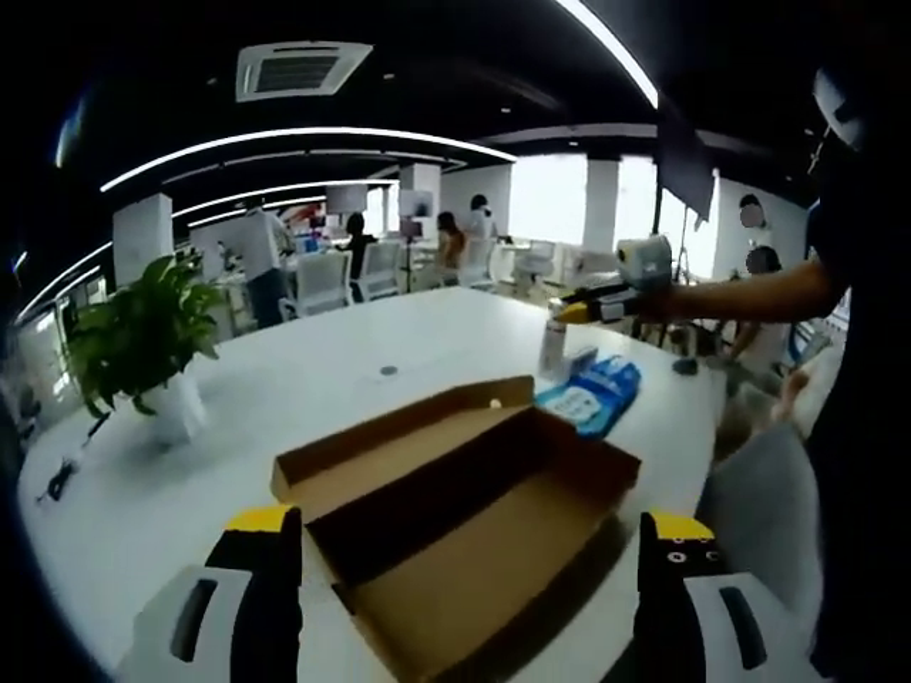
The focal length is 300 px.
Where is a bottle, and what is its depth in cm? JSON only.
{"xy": [551, 366], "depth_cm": 44.7}
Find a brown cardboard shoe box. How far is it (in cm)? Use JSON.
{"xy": [460, 512], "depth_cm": 31.7}
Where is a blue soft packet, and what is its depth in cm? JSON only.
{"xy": [592, 399], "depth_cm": 48.4}
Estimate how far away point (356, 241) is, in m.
2.44
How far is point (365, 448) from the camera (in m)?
0.38
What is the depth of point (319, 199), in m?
5.52
